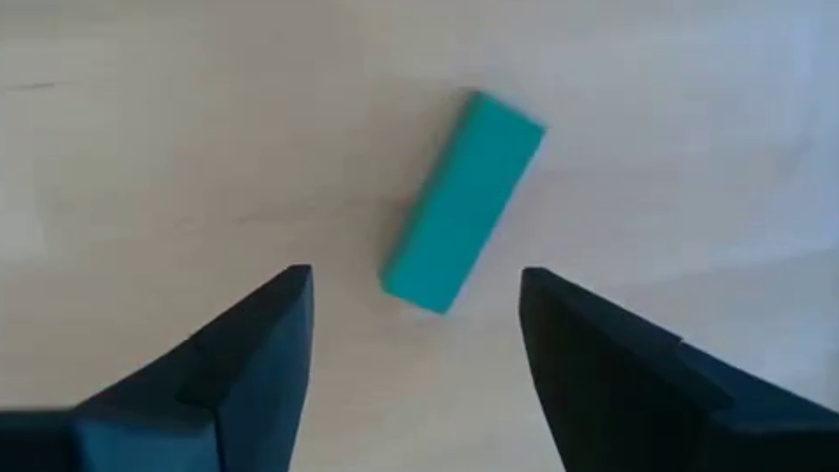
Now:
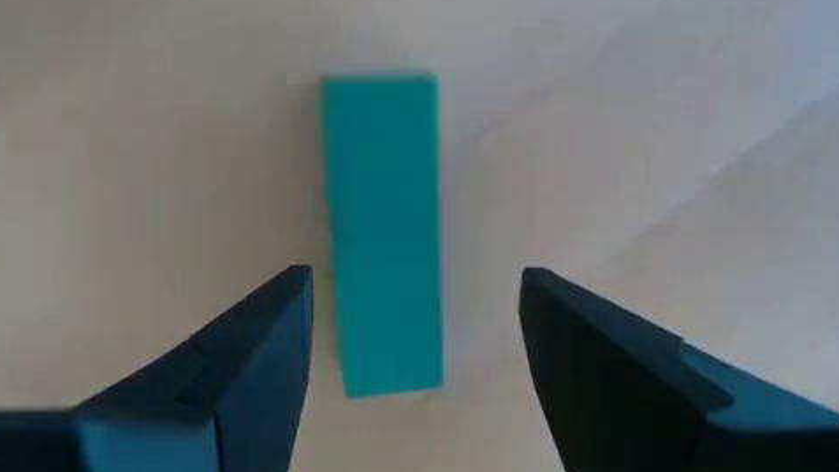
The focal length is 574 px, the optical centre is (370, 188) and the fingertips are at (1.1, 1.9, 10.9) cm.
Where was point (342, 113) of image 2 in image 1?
[477, 122]
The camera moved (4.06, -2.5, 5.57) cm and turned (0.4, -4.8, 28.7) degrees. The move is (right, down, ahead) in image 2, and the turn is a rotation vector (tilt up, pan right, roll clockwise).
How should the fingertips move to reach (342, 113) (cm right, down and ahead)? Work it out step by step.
Match in image 1: (477, 122)
Lens distortion: small
Without the rotation = (477, 122) rotated by (-0.4, 4.8, -28.7) degrees = (481, 69)
Parallax in x = 481 - 342 = 139 px
Pixels from centre = 481 - 370 = 111 px
Depth = (focal length * move right - pixels from centre * move ahead) / parallax = (574 * 4.06 - 111 * 5.57) / 139 = (2330.44 - 618.27) / 139 = 1712.17 / 139 = 12.3 cm
Right of the camera = (x - centre x) * depth / focal length = (342 - 370) * 12.3 / 574 = -0.6 cm
Down from the camera = (y - centre y) * depth / focal length = (113 - 188) * 12.3 / 574 = -1.6 cm
From the fingertips = (right, down, depth) - fingertips = (-0.6, -1.6, 12.3) - (1.1, 1.9, 10.9) = (-1.7, -3.5, 1.4) cm
Is that point where the fingertips would close? no
